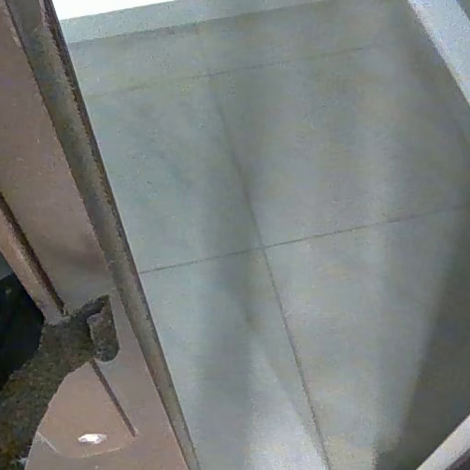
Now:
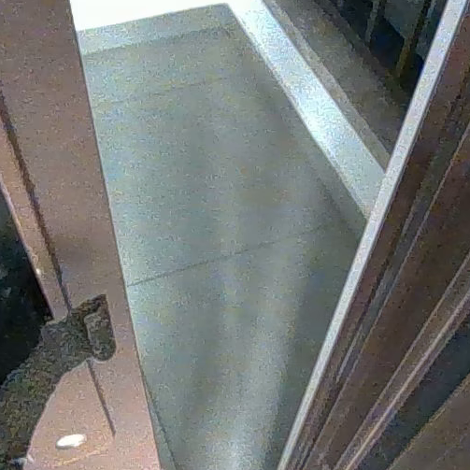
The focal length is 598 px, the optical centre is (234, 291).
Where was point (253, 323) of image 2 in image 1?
[397, 294]
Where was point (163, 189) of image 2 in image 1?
[310, 154]
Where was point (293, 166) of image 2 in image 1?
[444, 137]
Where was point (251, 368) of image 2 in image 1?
[393, 338]
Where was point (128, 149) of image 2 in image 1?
[276, 112]
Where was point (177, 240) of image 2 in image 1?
[322, 206]
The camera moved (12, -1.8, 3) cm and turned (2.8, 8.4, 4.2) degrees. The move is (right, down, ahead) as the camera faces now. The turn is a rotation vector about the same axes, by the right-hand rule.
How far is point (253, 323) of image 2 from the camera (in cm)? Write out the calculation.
In image 1: (397, 294)
Lens distortion: small
Corrected for the turn = (397, 294) rotated by (-2.8, -8.4, -4.2) degrees = (307, 314)
Shift in x = 307 - 253 = 54 px
Pixels from centre = 307 - 234 = 73 px
Depth = (focal length × move right - pixels from centre × move ahead) / shift = (598 × 12 - 73 × 3) / 54 = (7176 - 219) / 54 = 6957 / 54 = 128.8 cm
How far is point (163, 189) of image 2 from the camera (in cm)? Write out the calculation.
In image 1: (310, 154)
Lens distortion: small
Corrected for the turn = (310, 154) rotated by (-2.8, -8.4, -4.2) degrees = (213, 183)
Shift in x = 213 - 163 = 50 px
Pixels from centre = 213 - 234 = -21 px
Depth = (focal length × move right - pixels from centre × move ahead) / shift = (598 × 12 - (-21) × 3) / 50 = (7176 - (-63)) / 50 = 7239 / 50 = 144.8 cm
